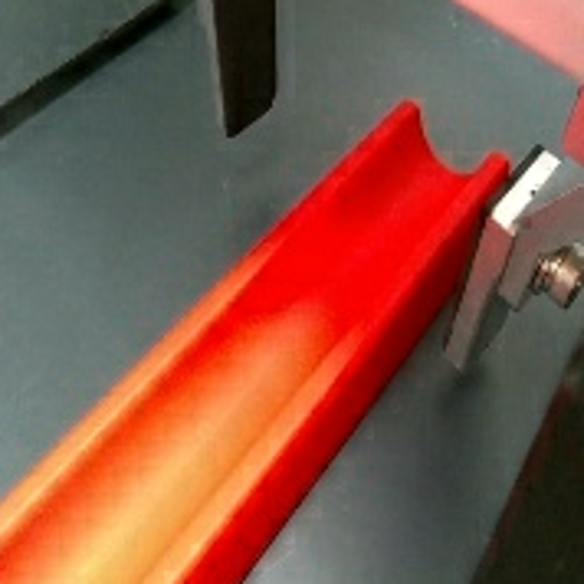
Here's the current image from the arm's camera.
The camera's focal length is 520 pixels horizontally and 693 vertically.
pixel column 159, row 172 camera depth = 19.0 centimetres
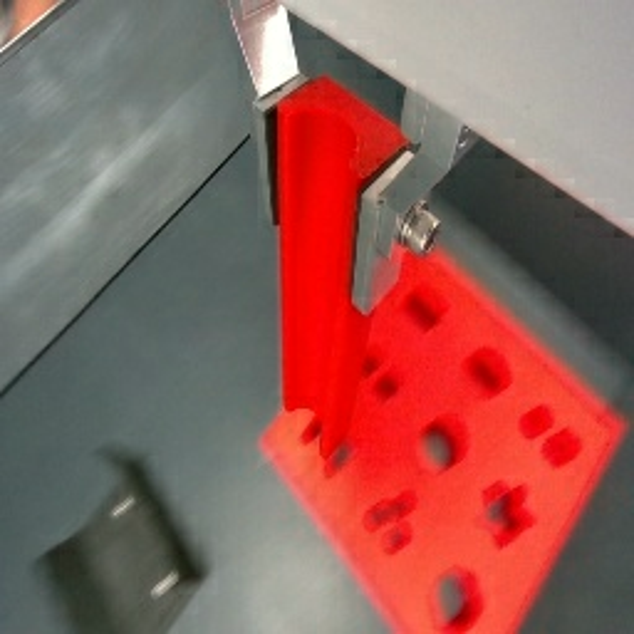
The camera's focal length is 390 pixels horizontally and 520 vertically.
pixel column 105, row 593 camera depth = 37.2 centimetres
